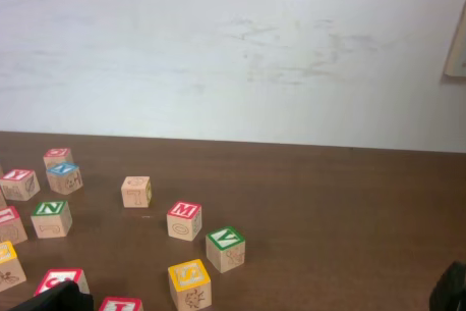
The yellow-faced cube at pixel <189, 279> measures 3.4 centimetres across.
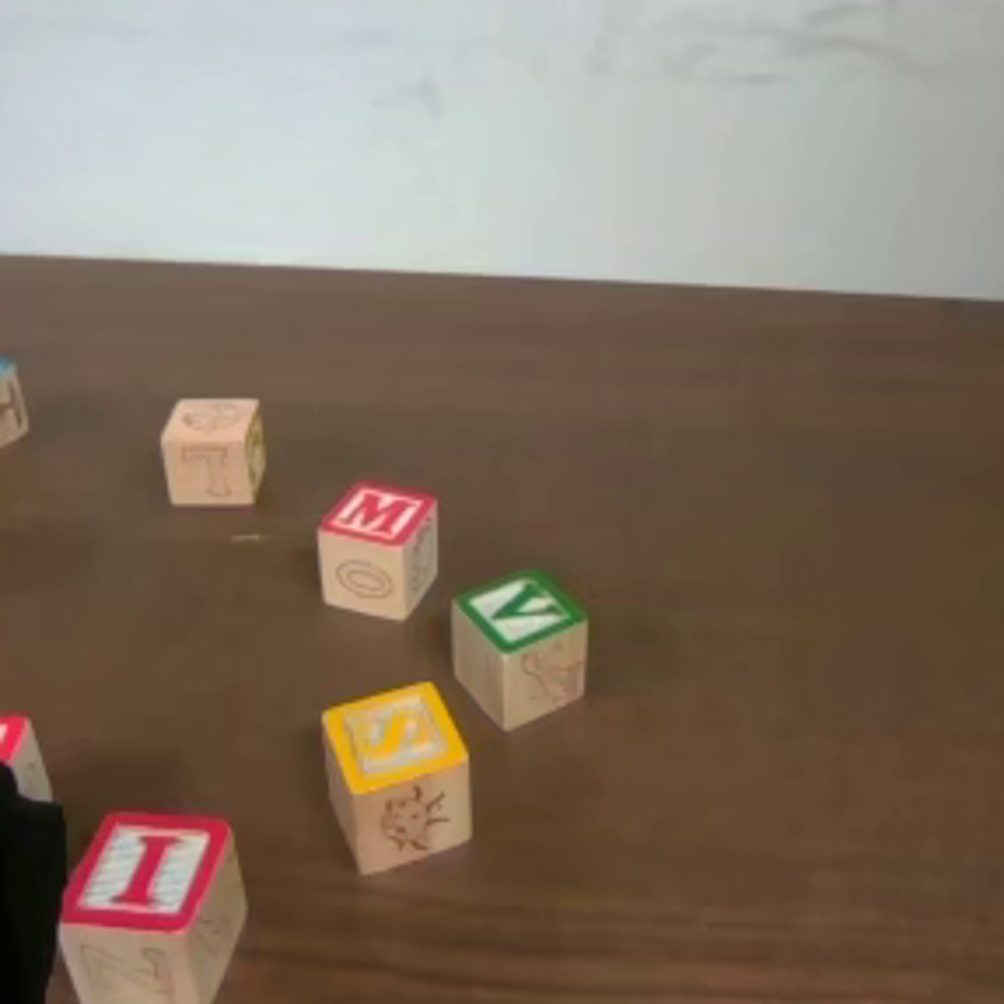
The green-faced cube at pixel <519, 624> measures 4.2 centimetres across.
